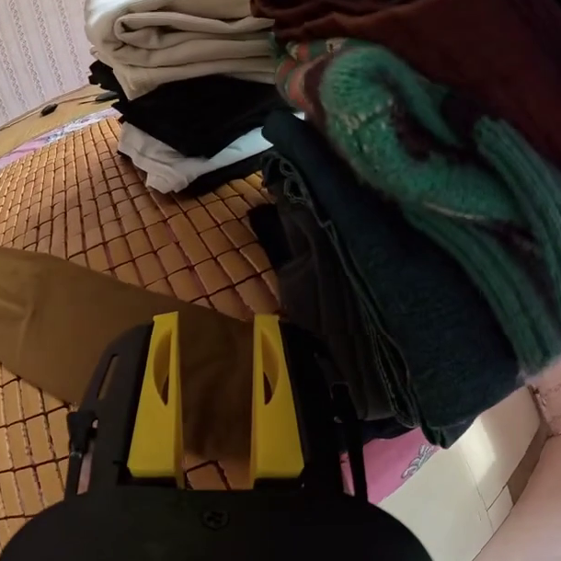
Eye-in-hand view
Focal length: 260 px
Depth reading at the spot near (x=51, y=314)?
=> 19.0 cm or so.
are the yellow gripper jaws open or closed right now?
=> open, with a gap between them
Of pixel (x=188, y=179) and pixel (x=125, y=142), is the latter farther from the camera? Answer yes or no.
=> yes
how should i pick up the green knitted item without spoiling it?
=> grip gently, avoid snagging the knit
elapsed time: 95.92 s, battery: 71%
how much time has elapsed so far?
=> 95.92 s have elapsed so far.
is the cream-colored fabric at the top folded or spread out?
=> it's folded up on top of a pile.
